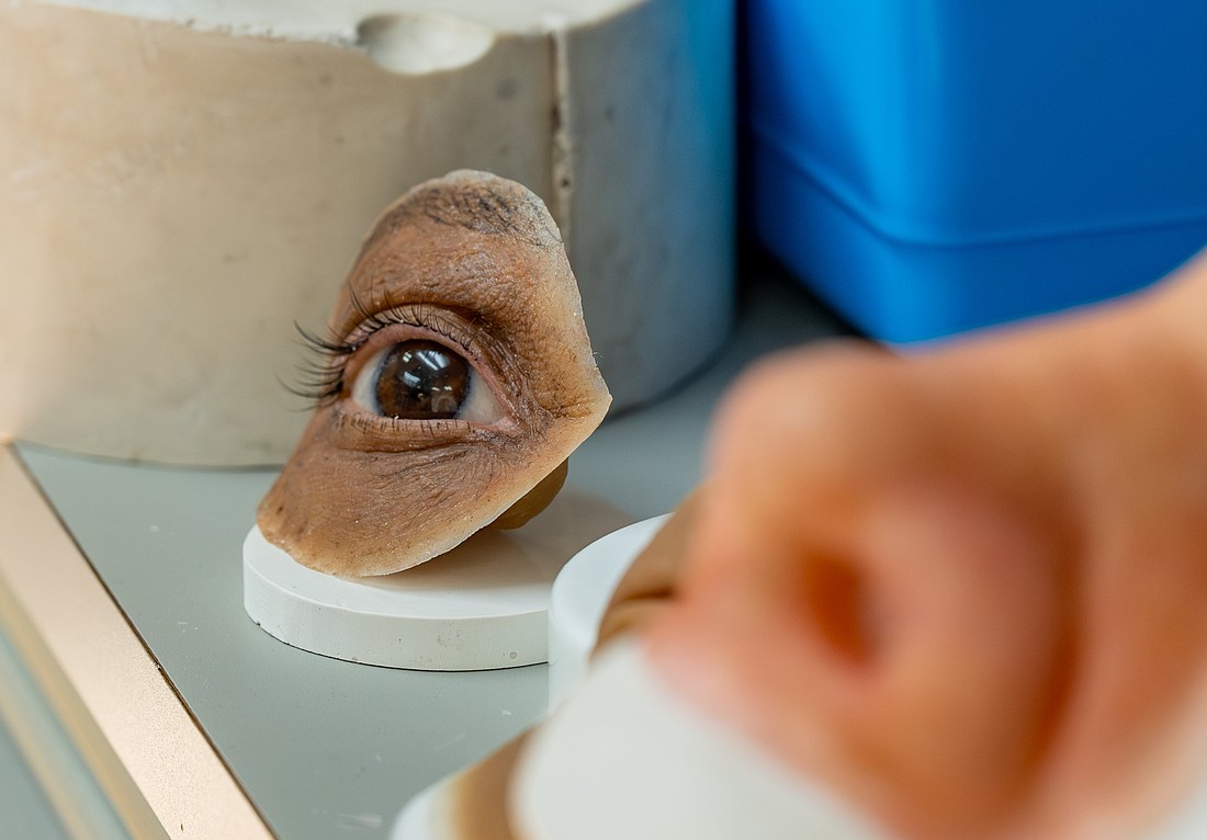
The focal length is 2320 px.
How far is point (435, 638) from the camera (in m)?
0.304
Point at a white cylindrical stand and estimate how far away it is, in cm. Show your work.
Pixel: (429, 596)
Edge pixels: (255, 621), (613, 526)
Size in the image = sqrt((613 - 255)^2 + (621 - 526)^2) = 370 px
Actual size: about 4.9 cm
Distance from the camera = focal length * actual size / size in the image = 2320 * 4.9 / 370 = 30.7 cm
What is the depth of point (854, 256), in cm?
39.6
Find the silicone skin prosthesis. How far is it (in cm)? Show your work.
Pixel: (438, 384)
Edge pixels: (348, 572), (529, 192)
Size in the image = sqrt((529 - 348)^2 + (572 - 192)^2) = 421 px
Actual size: about 5.5 cm
Distance from the camera = focal length * actual size / size in the image = 2320 * 5.5 / 421 = 30.3 cm
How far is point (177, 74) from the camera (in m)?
0.341
